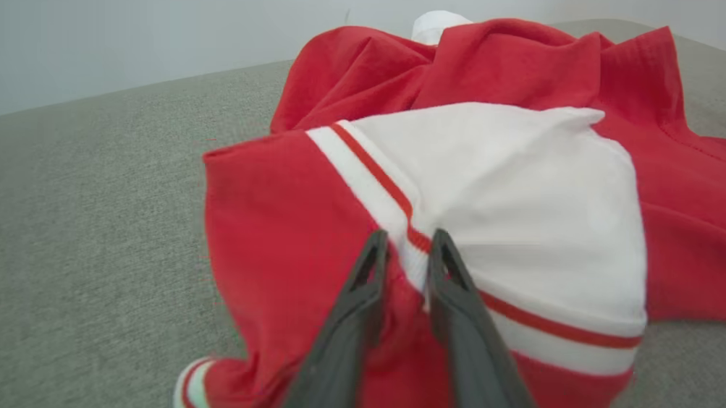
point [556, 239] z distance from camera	0.10 metres
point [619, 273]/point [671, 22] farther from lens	Point [671, 22]
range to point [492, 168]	0.12 metres
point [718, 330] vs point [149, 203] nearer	Point [718, 330]
